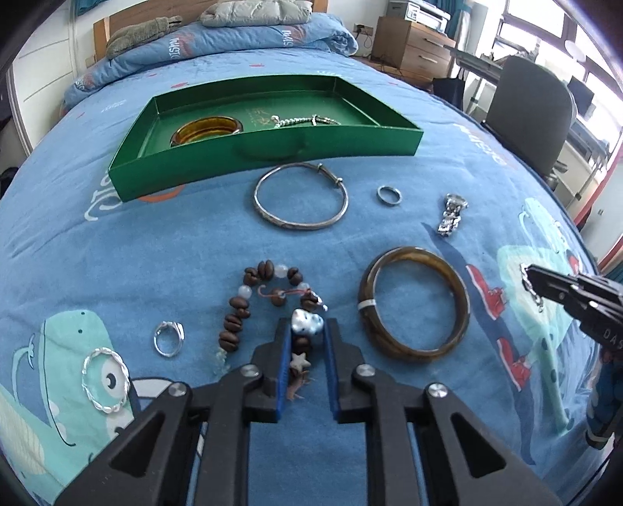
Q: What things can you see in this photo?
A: A green tray, several bracelets and rings, a brown beaded bracelet, a bed with blue bedding, a grey chair, a wooden cabinet and black gripper arms.
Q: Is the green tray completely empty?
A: No, there are pieces of jewellery in it.
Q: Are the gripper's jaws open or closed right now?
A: Partly open
Q: Distance of the green tray seen at (272,154) from camera < 10 centimetres? Write 1 for yes and 0 for no.
A: 0
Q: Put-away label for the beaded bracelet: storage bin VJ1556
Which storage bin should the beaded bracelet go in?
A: VJ1556
